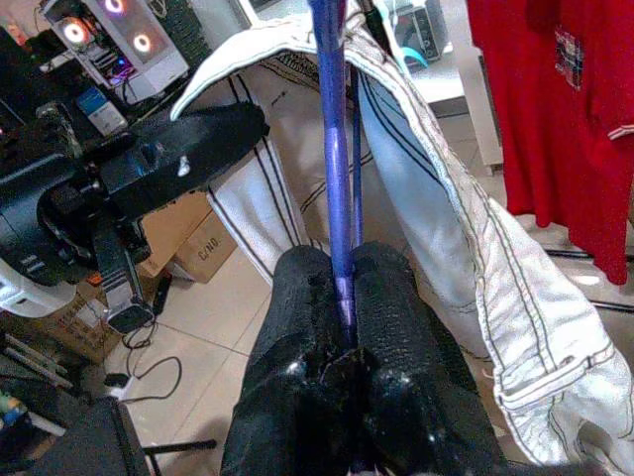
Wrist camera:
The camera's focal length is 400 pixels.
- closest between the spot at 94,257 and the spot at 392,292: the spot at 392,292
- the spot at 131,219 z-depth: 16.2 centimetres
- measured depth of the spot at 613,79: 46.6 centimetres
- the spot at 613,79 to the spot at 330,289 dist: 55.5 centimetres
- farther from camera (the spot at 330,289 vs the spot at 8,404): the spot at 8,404
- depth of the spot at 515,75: 65.8 centimetres
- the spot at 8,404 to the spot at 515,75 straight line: 144.7 centimetres
